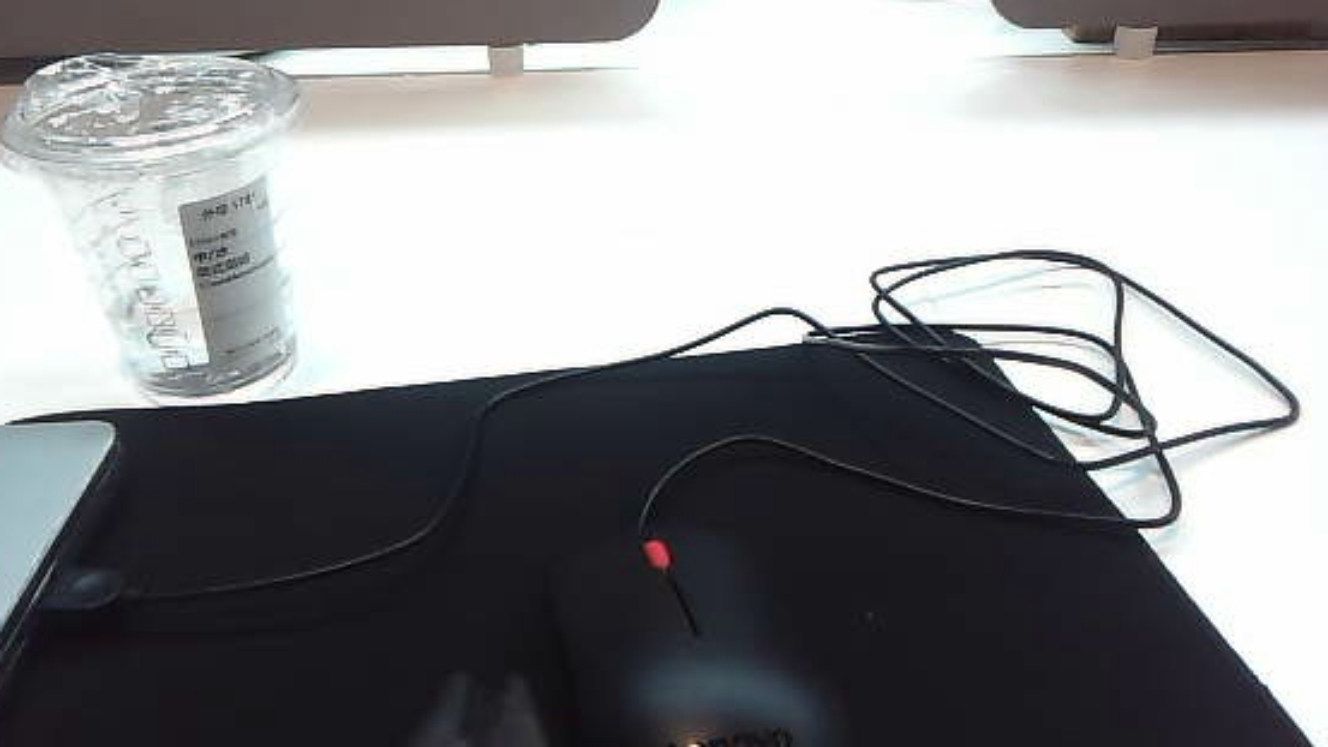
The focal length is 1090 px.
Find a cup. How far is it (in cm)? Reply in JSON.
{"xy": [152, 150], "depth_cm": 33.9}
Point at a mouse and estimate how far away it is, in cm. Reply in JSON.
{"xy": [712, 738], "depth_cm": 23.3}
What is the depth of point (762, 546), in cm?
31.8
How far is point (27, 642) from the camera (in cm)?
28.5
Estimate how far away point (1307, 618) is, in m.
0.294
